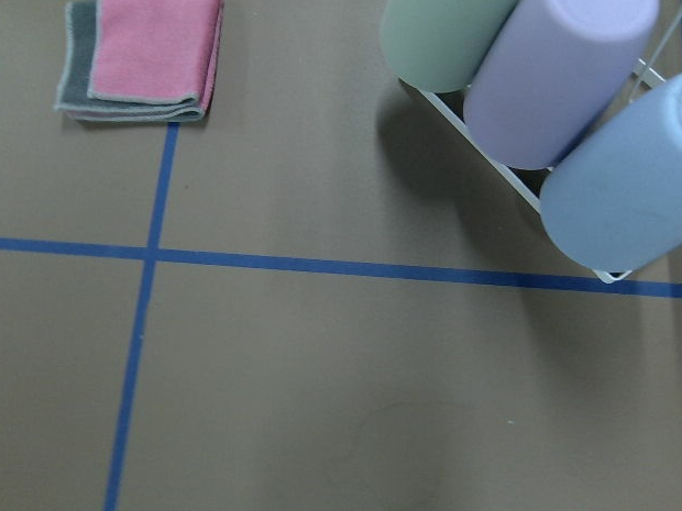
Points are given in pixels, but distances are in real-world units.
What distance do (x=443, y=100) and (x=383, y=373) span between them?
0.687 feet

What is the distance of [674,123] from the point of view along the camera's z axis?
21.2 cm

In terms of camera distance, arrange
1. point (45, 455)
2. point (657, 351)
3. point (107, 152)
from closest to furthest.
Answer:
point (657, 351)
point (45, 455)
point (107, 152)

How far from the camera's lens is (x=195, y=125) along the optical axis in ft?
1.392

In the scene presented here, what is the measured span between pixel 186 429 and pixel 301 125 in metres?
0.251

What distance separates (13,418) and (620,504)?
44.3 centimetres

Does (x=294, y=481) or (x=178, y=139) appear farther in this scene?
(x=178, y=139)

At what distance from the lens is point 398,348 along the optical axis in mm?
366

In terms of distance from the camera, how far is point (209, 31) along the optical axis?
426 mm

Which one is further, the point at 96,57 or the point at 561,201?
the point at 96,57

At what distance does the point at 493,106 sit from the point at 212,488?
0.319m

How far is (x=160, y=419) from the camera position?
378 mm

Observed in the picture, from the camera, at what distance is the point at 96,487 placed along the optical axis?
0.374 m

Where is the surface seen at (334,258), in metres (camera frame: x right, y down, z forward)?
(-0.005, 0.003, 0.386)

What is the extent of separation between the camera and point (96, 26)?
1.453ft

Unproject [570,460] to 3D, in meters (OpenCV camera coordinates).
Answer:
(0.153, 0.137, 0.338)

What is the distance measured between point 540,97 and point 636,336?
0.189 metres

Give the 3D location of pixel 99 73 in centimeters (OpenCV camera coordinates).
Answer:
(-20.6, -15.6, 43.3)

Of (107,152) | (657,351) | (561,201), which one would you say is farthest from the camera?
(107,152)

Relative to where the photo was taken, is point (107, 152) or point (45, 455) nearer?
point (45, 455)

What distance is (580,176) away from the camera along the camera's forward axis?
0.872 feet

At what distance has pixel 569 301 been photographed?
358 millimetres

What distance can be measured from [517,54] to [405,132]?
5.72 inches
